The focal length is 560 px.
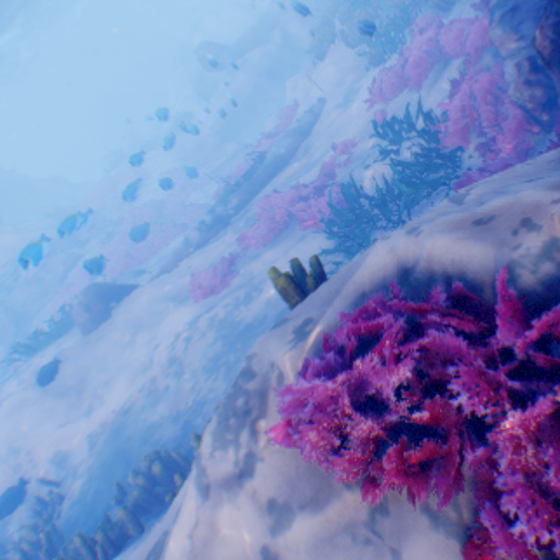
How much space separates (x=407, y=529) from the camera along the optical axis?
157 inches

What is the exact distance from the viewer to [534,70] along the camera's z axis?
719cm

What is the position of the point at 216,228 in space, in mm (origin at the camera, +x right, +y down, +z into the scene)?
(-1839, -1750, 18023)

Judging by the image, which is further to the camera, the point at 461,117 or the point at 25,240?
the point at 25,240

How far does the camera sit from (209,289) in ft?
48.4

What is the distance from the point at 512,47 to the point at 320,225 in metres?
6.50

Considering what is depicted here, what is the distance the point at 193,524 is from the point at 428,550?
1916 mm

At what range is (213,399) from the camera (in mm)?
12094

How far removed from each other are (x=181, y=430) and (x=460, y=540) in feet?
29.3

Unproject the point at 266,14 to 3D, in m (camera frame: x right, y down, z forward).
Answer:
(-0.74, -15.36, 30.63)

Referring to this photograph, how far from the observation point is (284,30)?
2931cm

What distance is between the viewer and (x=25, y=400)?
16394 millimetres

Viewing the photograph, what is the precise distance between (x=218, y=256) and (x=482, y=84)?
30.2ft

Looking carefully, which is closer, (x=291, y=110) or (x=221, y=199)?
(x=221, y=199)

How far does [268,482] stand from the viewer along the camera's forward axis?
4.52 metres

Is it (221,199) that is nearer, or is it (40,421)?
(40,421)

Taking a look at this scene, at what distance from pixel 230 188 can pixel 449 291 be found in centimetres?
1465

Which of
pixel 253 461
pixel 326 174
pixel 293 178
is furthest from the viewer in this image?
pixel 293 178

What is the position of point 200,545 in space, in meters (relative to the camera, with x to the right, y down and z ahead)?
(-0.53, 1.96, 4.87)

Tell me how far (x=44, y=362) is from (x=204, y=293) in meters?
4.41

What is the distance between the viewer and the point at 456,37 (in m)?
11.4

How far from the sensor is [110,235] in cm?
2819

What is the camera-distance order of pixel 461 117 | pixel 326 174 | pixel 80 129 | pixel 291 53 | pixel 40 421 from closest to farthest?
pixel 461 117
pixel 326 174
pixel 40 421
pixel 291 53
pixel 80 129
